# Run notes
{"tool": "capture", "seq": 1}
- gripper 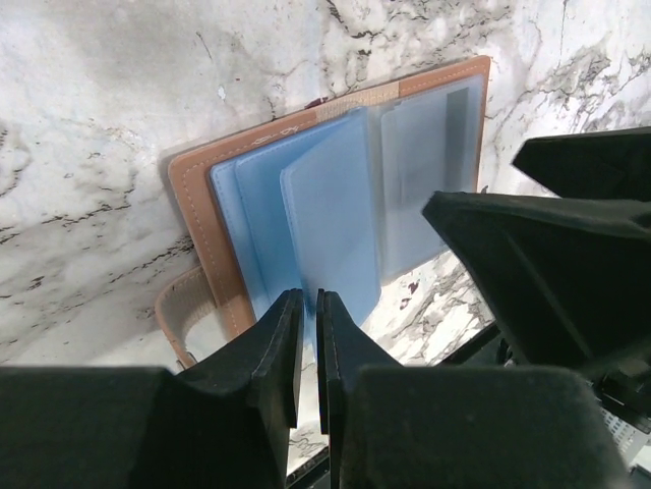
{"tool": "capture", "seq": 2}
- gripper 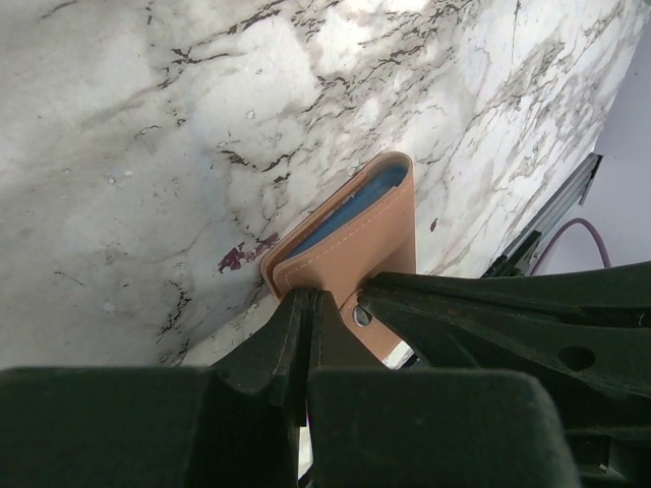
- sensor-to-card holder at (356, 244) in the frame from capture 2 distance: 15cm.
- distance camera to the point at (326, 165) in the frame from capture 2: 15cm.
